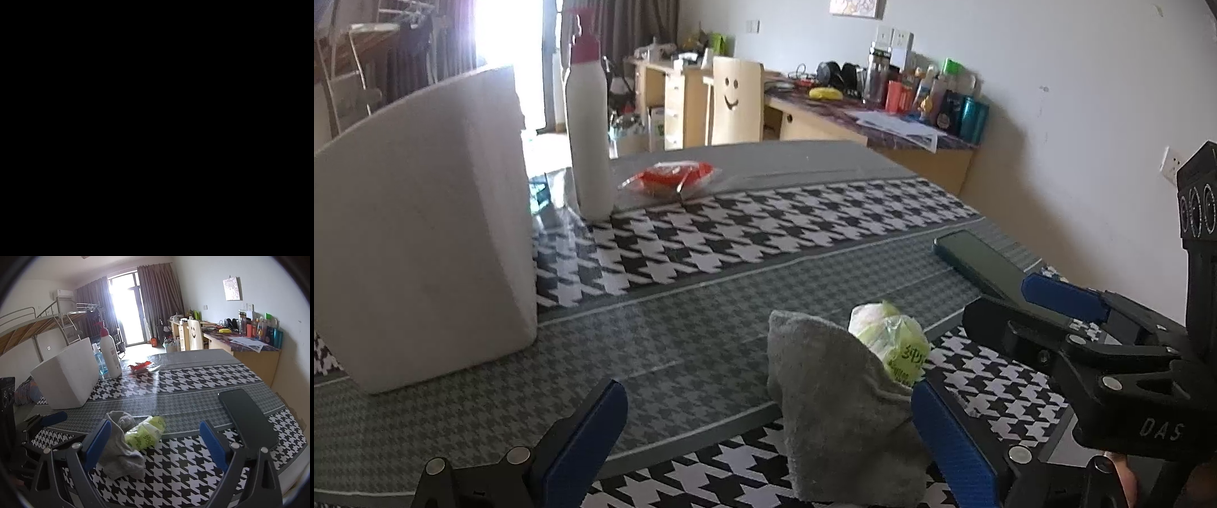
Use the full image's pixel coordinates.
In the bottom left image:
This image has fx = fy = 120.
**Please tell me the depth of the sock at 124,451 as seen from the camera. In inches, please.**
6

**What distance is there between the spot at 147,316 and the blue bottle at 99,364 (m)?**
3.40

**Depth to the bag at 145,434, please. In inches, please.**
7

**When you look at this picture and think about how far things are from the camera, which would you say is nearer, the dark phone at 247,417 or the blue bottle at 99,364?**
dark phone

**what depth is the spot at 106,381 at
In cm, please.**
39

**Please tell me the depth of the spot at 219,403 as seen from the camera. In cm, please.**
22

